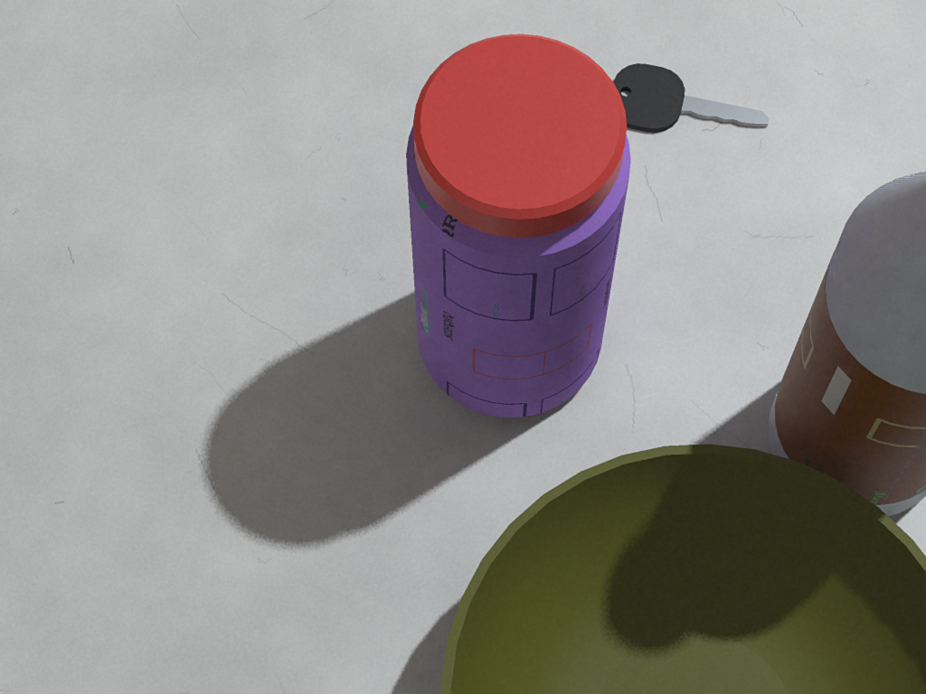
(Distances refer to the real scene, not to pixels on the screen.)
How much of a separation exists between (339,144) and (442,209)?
0.546 ft

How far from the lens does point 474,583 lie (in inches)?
21.63

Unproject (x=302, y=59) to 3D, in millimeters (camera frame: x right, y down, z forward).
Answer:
(-59, -107, 679)

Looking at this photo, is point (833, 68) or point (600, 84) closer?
point (600, 84)

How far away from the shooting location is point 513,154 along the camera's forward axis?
1.624 ft

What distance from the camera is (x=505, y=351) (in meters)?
0.56

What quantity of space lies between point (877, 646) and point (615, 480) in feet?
0.32

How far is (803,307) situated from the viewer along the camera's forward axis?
638 millimetres

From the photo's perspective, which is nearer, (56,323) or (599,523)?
(599,523)

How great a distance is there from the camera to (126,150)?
66.4cm

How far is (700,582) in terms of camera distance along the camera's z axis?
591 millimetres

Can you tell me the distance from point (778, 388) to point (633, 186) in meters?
0.09

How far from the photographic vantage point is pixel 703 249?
0.65 metres

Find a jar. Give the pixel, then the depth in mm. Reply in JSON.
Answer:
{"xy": [515, 220], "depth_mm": 490}

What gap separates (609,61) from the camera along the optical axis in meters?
0.68

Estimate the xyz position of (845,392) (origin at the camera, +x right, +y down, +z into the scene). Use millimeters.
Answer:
(111, 13, 530)

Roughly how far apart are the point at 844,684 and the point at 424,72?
0.873ft

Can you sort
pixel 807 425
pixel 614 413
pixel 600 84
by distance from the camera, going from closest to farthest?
1. pixel 600 84
2. pixel 807 425
3. pixel 614 413
